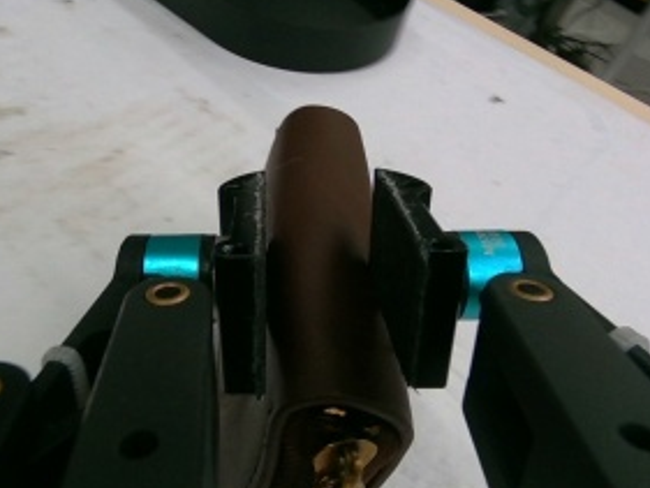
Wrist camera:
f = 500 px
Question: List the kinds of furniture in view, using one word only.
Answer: Table

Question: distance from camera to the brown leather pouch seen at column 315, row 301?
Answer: roughly 0.100 m

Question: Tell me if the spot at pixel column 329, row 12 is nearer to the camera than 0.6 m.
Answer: yes

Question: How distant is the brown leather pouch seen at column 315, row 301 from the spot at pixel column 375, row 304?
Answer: roughly 0.013 m

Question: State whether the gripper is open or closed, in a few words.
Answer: Closed on an object

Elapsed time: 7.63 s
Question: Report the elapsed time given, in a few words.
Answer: 7.63 s

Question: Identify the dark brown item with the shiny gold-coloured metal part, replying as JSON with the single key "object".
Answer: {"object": "leather pouch"}

